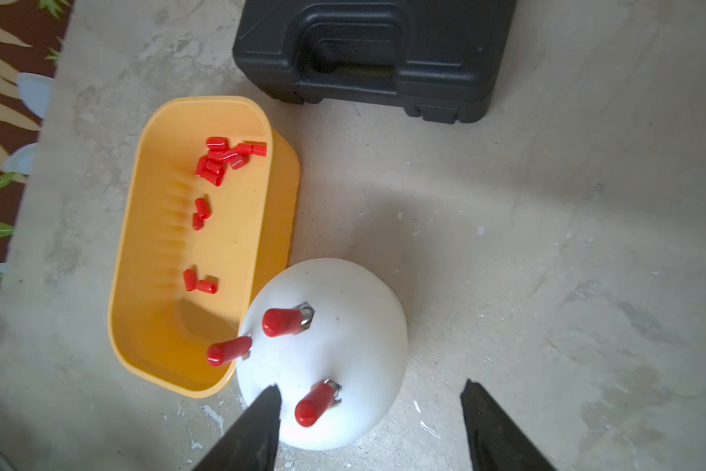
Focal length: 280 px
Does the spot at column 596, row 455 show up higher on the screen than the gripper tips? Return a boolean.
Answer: False
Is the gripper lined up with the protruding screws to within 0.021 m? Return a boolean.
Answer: False
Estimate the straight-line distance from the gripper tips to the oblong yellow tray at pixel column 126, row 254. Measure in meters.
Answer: 0.31
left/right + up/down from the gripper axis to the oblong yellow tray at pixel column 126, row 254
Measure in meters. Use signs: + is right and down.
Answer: (-0.25, 0.04)
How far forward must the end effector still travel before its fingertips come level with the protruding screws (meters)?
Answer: 0.06
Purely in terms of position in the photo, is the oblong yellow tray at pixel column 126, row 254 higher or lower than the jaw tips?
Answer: Higher
